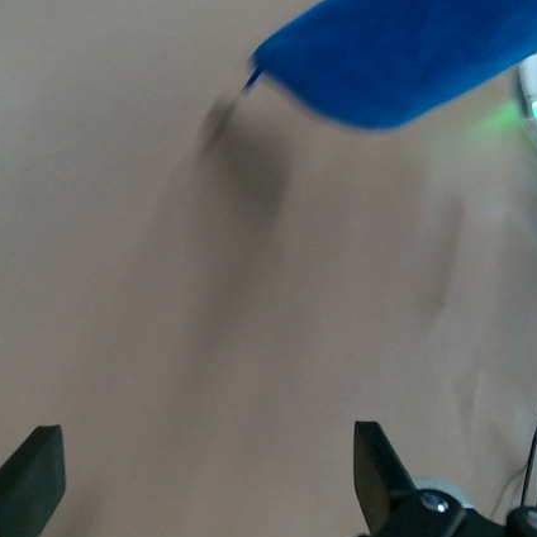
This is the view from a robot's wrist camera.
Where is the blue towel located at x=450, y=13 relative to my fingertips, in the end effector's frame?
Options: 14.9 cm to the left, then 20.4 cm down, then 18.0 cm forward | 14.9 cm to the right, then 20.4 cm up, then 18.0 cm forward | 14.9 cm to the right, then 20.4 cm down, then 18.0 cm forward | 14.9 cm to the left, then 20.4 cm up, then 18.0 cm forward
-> 14.9 cm to the right, then 20.4 cm up, then 18.0 cm forward
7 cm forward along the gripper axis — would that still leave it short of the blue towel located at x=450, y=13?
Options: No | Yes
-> Yes
